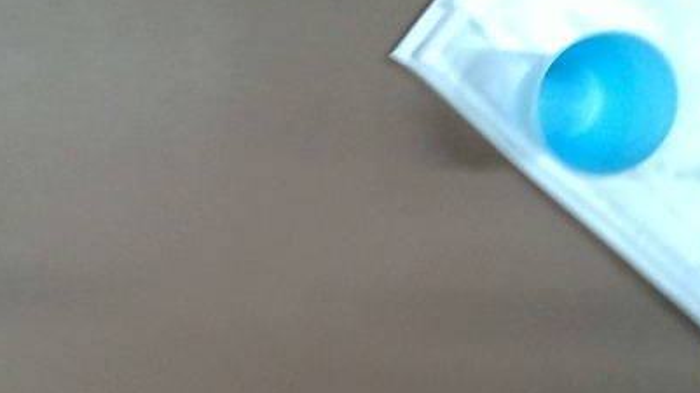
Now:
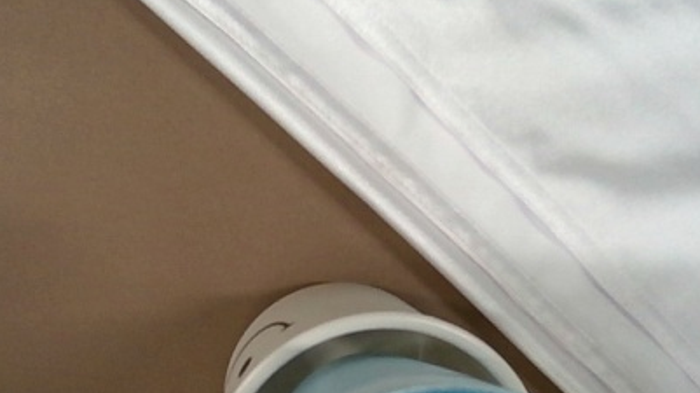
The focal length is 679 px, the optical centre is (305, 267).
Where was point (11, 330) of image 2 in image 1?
out of view
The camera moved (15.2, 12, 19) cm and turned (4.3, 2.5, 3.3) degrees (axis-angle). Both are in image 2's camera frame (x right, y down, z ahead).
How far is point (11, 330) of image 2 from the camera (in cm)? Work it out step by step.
In image 1: out of view, so can't triangulate
Depth ≈ 24.4 cm
